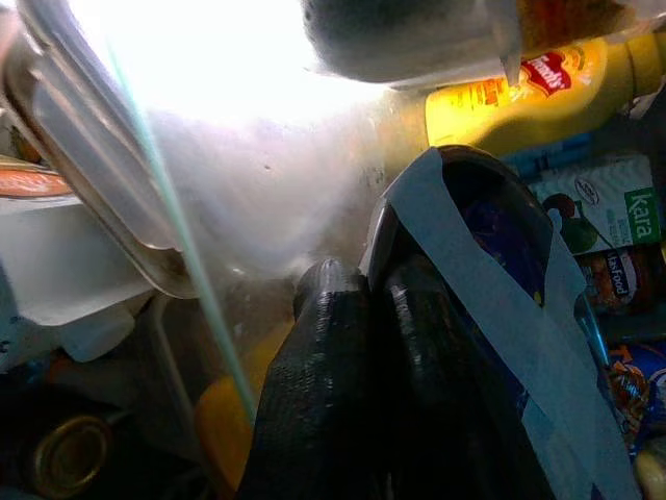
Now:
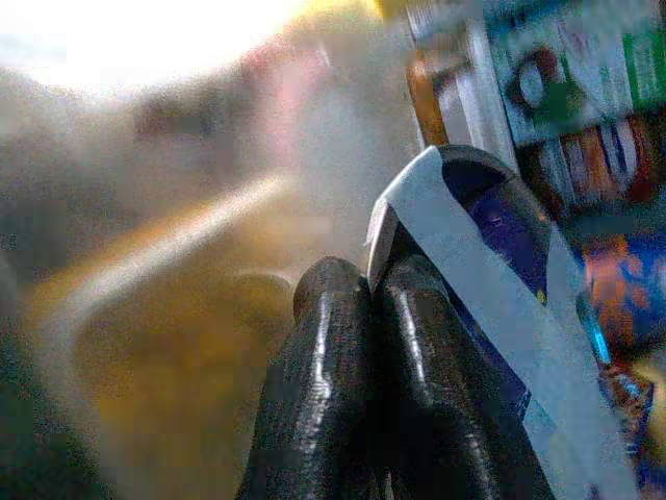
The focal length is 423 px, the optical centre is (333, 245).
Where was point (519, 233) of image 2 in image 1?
moved
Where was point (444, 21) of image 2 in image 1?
hidden
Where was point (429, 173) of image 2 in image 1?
on the gripper
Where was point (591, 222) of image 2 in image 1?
hidden
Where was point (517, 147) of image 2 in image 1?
hidden
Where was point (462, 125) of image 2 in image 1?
hidden
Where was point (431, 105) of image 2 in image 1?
hidden
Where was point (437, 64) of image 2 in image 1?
hidden
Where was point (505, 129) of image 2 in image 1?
hidden
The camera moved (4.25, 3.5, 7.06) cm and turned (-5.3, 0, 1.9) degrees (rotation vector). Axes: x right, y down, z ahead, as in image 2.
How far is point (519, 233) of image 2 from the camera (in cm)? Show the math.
In image 1: it moved, so can't triangulate
Depth ≈ 14.2 cm
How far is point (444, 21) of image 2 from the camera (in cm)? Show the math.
In image 1: hidden, so can't triangulate
Depth ≈ 20.4 cm
